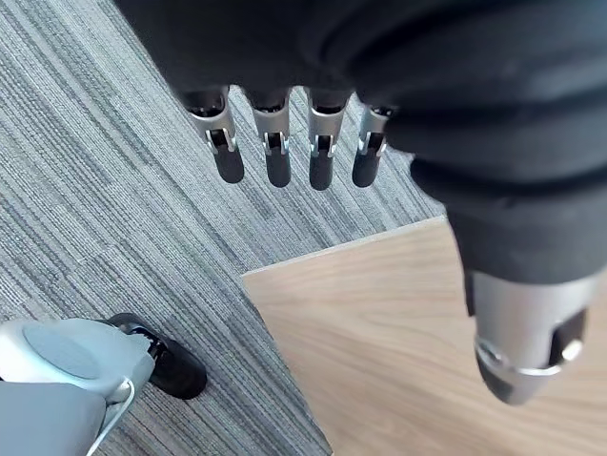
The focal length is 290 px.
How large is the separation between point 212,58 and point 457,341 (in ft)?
0.70

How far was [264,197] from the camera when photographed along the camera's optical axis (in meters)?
0.66

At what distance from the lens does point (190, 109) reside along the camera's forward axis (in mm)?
111

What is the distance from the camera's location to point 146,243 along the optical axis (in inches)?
21.12

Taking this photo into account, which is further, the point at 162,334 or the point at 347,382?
the point at 162,334

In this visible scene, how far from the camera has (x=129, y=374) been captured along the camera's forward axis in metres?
0.29

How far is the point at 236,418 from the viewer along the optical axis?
1.762ft

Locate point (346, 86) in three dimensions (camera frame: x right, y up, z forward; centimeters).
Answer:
(0.8, 2.7, 5.6)

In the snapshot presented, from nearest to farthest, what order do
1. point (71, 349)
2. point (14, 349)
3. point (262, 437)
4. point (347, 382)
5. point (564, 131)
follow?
point (564, 131), point (14, 349), point (71, 349), point (347, 382), point (262, 437)

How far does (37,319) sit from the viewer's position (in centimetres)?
45.2

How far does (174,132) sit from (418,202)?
704 millimetres

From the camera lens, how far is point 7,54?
0.50 metres

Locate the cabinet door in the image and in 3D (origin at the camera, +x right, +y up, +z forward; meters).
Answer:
(418, 342), at (0.093, -0.092, 0.227)

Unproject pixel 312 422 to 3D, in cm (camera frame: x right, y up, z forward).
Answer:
(1.9, -40.8, 59.9)

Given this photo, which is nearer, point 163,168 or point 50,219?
point 50,219

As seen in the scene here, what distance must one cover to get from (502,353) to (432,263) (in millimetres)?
134

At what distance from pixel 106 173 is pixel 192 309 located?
288 millimetres

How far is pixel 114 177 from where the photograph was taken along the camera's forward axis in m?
0.54
